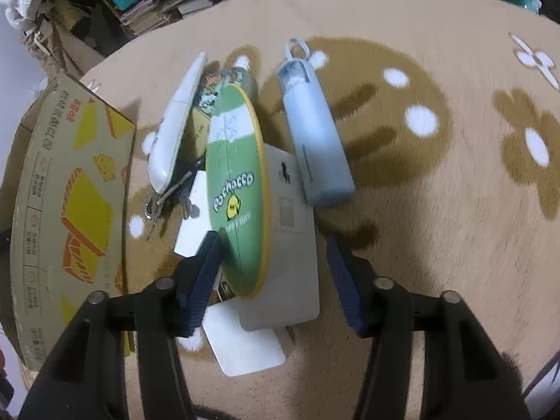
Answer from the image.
Question: Suppose two copies of the cardboard box @ x=73, y=143 slid sideways at the same speed in opposite directions. Which way, right or left, is the one that exits the photo last going? Return JSON.
Answer: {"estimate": "right"}

Question: When adding a border on one side to centre the cardboard box @ x=73, y=143, which side is left without a border, right or left? Return JSON.
Answer: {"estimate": "right"}

